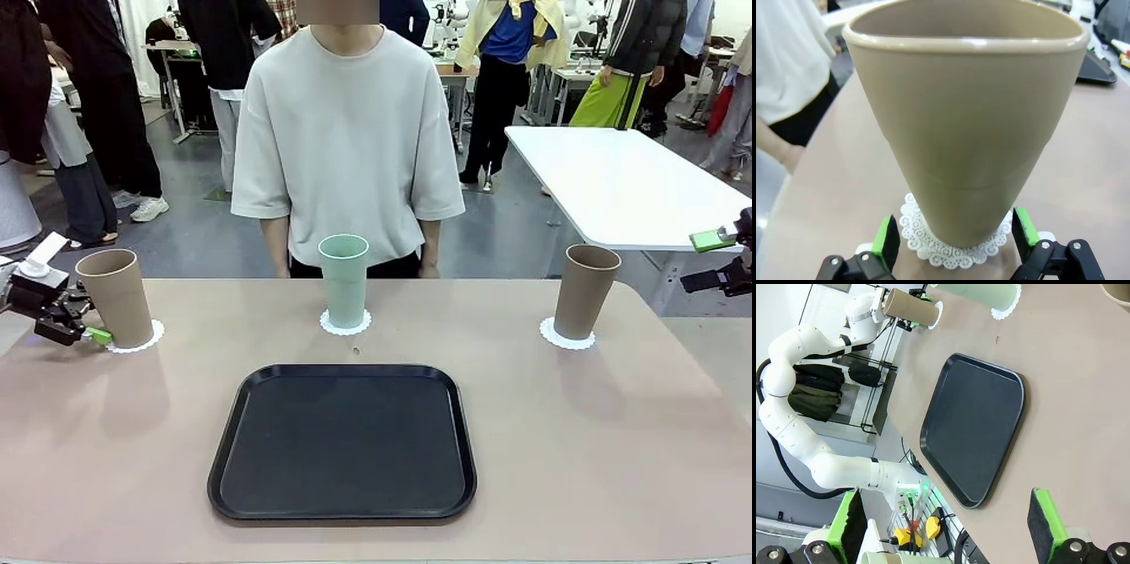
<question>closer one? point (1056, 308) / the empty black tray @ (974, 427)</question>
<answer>Point (1056, 308)</answer>
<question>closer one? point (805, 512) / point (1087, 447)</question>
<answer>Point (1087, 447)</answer>
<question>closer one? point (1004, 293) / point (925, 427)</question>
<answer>Point (1004, 293)</answer>
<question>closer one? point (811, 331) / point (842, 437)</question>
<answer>Point (811, 331)</answer>
